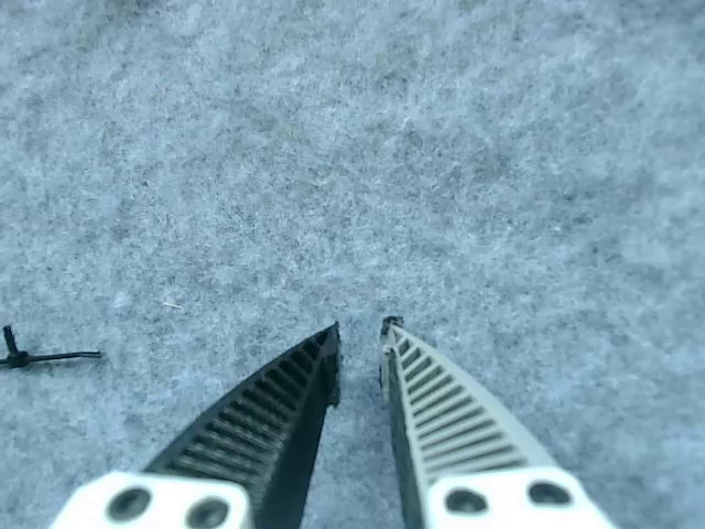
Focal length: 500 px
If I'm looking through this camera, how far away is pixel (x=687, y=29)?
Approx. 4.4 inches
How far into the scene is pixel (x=511, y=24), counting from the camera?
Approx. 4.9 inches
Can you measure pixel (x=75, y=235) to pixel (x=525, y=72)?
Approx. 5.6 inches
How far does pixel (x=525, y=72) lie from the point of view of this shot?
Approx. 4.8 inches
